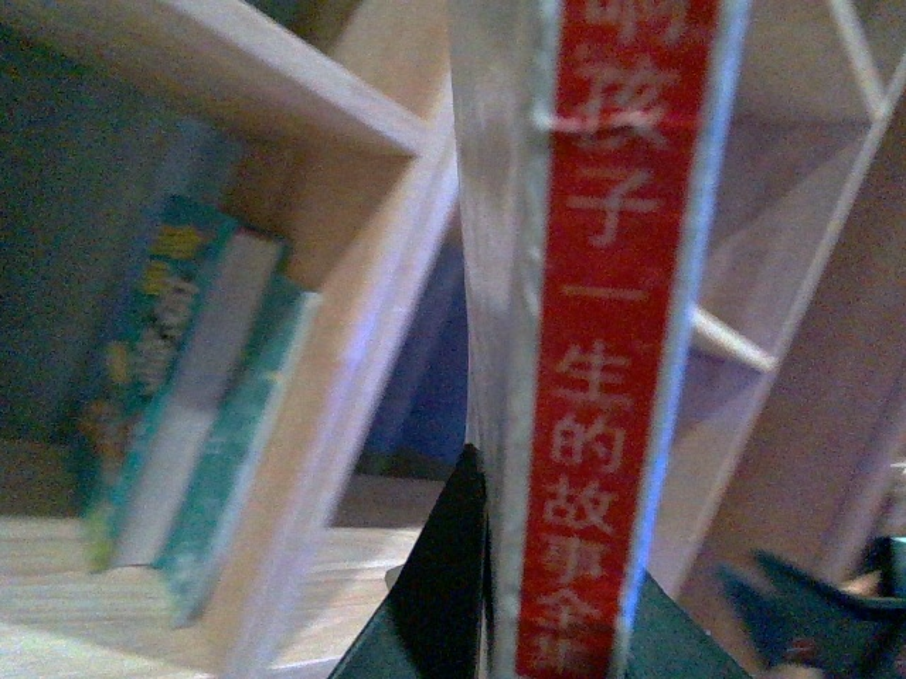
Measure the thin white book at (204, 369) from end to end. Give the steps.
True span ~ 23.7 cm
Edge pixels: (126, 565), (258, 237)
Span in the image = sqrt((258 - 126)**2 + (565 - 237)**2) = 354 px
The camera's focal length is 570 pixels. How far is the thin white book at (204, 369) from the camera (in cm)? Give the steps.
Depth = focal length * true span / span in the image = 570 * 23.7 / 354 = 38.2 cm
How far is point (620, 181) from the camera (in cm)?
4.8
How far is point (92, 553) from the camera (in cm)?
37.4
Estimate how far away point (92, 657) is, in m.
0.306
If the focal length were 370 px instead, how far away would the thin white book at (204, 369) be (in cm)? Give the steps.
Depth = focal length * true span / span in the image = 370 * 23.7 / 354 = 24.8 cm
